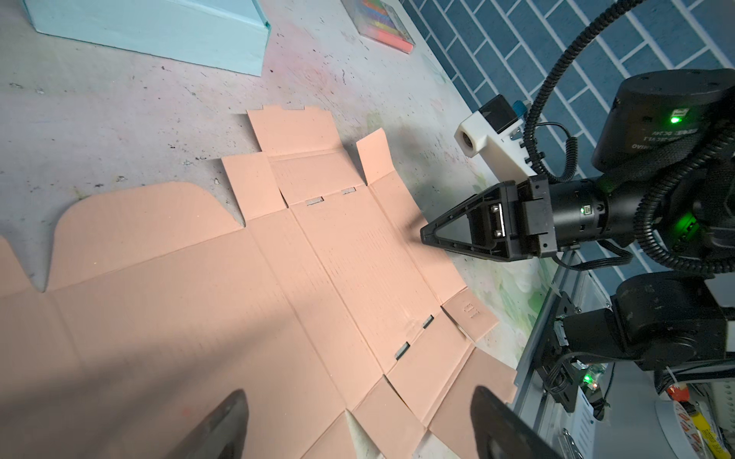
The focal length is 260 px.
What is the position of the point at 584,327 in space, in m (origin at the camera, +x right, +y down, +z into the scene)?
(0.304, 0.096, 0.344)

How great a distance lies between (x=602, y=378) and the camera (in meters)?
0.400

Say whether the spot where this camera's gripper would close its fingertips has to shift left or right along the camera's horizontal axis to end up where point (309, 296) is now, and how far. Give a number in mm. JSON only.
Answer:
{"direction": "left", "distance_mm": 36}

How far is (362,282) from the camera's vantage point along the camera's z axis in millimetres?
229

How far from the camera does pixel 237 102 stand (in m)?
0.233

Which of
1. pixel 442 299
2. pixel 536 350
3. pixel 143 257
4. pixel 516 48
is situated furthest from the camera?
pixel 516 48

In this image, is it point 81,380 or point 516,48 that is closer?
point 81,380

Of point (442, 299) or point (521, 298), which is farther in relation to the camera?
point (521, 298)

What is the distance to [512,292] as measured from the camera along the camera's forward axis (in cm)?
37.3

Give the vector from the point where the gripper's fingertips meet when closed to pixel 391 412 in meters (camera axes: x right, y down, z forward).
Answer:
(0.026, 0.062, 0.099)

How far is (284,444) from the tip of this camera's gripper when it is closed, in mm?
89

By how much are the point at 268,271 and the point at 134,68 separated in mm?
175

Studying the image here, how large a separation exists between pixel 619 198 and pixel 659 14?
0.470 meters

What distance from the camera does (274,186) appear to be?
8.55 inches

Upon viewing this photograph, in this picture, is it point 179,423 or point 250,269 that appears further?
point 250,269

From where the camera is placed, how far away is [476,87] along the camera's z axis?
64.0cm

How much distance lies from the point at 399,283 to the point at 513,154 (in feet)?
0.511

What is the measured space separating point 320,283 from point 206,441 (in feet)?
0.455

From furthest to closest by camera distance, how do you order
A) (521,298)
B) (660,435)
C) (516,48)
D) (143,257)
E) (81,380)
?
(516,48)
(660,435)
(521,298)
(143,257)
(81,380)

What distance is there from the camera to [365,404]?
186 millimetres

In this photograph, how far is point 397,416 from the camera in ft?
0.639

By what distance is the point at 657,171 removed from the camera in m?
0.199

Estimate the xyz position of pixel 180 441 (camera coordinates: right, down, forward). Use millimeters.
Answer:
(-88, 89, 128)

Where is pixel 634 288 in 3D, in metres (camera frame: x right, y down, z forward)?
(0.330, 0.041, 0.307)

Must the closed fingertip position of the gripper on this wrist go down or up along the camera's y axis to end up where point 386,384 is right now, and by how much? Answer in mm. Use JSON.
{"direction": "down", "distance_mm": 47}

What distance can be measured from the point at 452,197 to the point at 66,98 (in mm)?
392

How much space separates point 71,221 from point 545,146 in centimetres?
75.7
